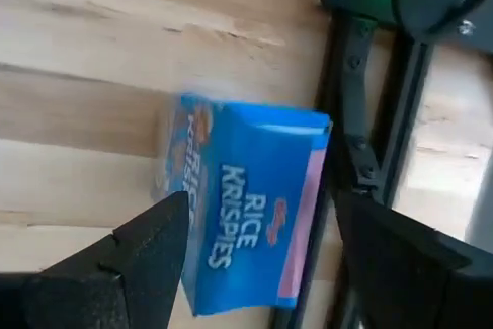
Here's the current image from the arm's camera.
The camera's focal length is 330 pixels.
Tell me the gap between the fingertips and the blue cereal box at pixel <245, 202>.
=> 11 millimetres
